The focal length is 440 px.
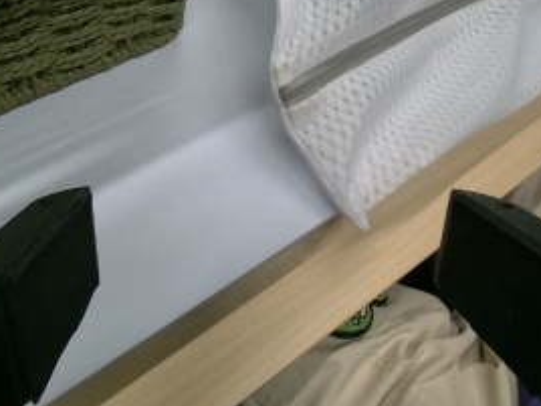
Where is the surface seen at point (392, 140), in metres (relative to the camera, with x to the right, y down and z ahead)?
(0.065, -0.034, 0.242)

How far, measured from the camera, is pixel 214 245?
0.197m

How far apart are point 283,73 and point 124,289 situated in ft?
0.393

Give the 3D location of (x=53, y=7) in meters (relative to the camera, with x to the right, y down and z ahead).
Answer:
(-0.088, -0.080, 0.171)

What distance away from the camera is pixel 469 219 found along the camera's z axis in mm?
95

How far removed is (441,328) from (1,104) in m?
0.282

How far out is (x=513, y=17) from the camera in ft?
0.999

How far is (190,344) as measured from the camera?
0.625 ft

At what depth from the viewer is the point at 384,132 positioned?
243mm

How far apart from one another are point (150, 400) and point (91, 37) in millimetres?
164

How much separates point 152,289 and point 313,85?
0.123m

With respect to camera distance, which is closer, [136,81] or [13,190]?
[13,190]

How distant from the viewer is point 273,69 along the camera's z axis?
0.665ft

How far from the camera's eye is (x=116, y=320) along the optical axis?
0.172m

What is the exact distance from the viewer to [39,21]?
174 millimetres

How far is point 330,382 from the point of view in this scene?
0.233 metres

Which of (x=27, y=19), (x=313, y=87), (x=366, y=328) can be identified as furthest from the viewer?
(x=366, y=328)

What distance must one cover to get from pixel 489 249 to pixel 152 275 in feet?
0.441

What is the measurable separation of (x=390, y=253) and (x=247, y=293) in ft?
0.280

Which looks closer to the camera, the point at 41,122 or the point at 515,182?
the point at 41,122

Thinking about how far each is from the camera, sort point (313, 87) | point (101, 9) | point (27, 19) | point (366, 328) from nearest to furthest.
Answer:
point (27, 19) → point (101, 9) → point (313, 87) → point (366, 328)

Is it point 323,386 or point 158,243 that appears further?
point 323,386

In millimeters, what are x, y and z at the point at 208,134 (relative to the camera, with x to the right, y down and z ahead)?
(-31, -35, 220)
